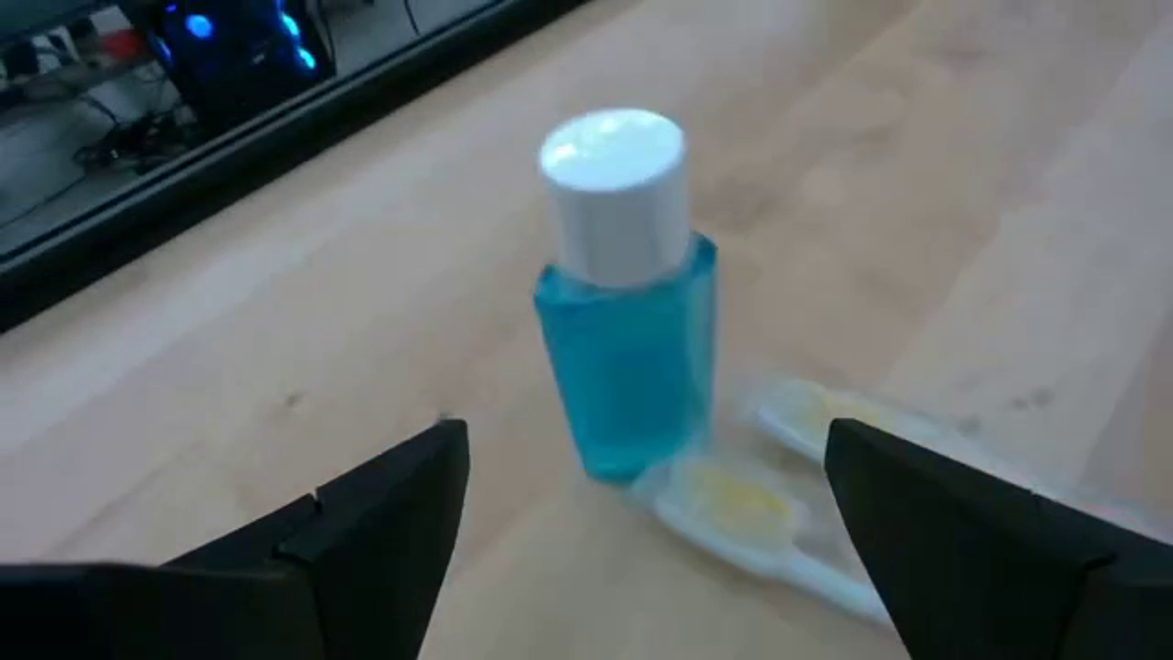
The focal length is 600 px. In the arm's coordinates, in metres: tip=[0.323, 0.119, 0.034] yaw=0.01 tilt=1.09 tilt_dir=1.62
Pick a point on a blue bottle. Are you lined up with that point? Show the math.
Blue bottle: pixel (625, 294)
Where the gripper would land if lowered straight down: (650, 534)
Offset right in the picture ≈ -0.002 m
Offset up in the picture ≈ 0.010 m
Picture right, in the arm's axes = (cos(yaw), sin(yaw)) = (cos(0.01), sin(0.01)) = (1.000, 0.010)
Picture up, in the arm's axes = (-sin(yaw), cos(yaw)) = (-0.010, 1.000)
Move = offset right × picture right + offset up × picture up = -0.002 × (1.000, 0.010) + 0.010 × (-0.010, 1.000) = (-0.002, 0.010) m
Target = tip + move = (0.323, 0.119) + (-0.002, 0.010) = (0.321, 0.129) m
Length of the move = √((-0.002)² + 0.010²) = 0.010 m
Lined up (within 0.02 m)? 0.010 < 0.02, so yes
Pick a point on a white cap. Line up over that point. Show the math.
White cap: pixel (613, 154)
Where the gripper would land if lowered straight down: (650, 534)
Offset right in the picture ≈ -0.003 m
Offset up in the picture ≈ 0.019 m
Picture right, in the arm's axes = (cos(yaw), sin(yaw)) = (cos(0.01), sin(0.01)) = (1.000, 0.010)
Picture up, in the arm's axes = (-sin(yaw), cos(yaw)) = (-0.010, 1.000)
Move = offset right × picture right + offset up × picture up = -0.003 × (1.000, 0.010) + 0.019 × (-0.010, 1.000) = (-0.003, 0.019) m
Target = tip + move = (0.323, 0.119) + (-0.003, 0.019) = (0.320, 0.138) m
Length of the move = √((-0.003)² + 0.019²) = 0.019 m
Lined up already (within 0.02 m)? 0.019 < 0.02, so yes
